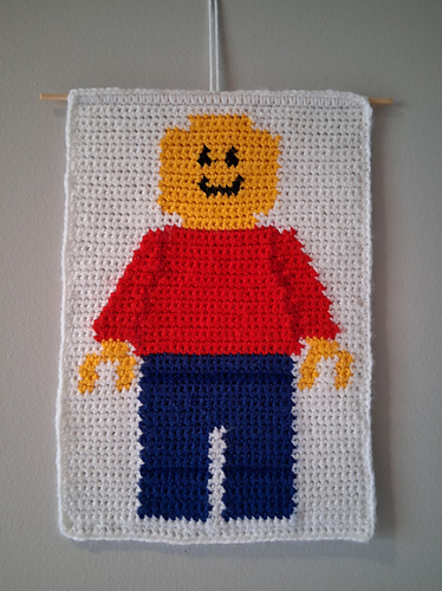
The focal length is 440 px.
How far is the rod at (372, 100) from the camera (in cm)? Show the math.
Endpoints: (39, 96), (393, 102)
Real size: about 31.9 cm
Apparent size = sqrt((393 - 39)^2 + (102 - 96)^2) = 354 px
Depth = focal length * real size / apparent size = 440 * 31.9 / 354 = 39.6 cm
